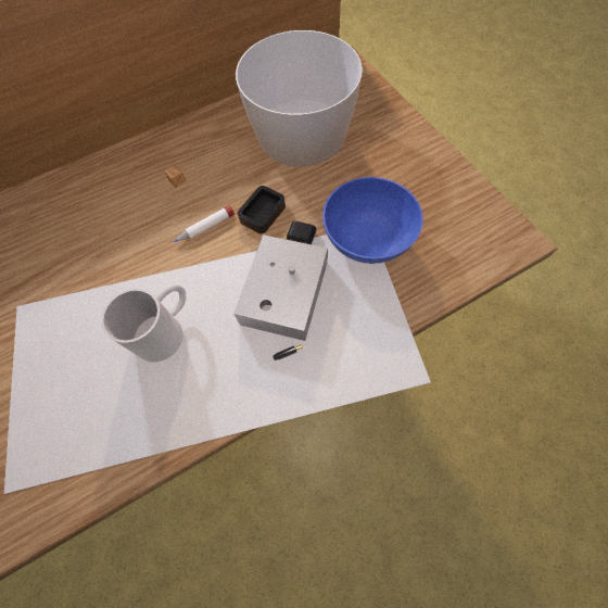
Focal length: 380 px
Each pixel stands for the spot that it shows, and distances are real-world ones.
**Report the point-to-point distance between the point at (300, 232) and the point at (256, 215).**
Around 8.8 cm.

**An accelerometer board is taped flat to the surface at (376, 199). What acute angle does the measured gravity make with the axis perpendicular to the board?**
Around 56°.

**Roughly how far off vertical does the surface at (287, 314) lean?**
Around 90°.

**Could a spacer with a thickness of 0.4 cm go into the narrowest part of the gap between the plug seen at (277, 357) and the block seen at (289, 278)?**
Yes.

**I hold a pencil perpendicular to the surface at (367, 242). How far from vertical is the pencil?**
Around 0°.

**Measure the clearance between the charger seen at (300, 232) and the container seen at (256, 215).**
Around 3.3 cm.

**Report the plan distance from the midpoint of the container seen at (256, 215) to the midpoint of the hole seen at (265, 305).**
Around 19.1 cm.

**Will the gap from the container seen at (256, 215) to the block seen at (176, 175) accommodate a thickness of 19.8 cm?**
No.

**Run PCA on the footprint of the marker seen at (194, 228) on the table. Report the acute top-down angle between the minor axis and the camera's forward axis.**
Around 34°.

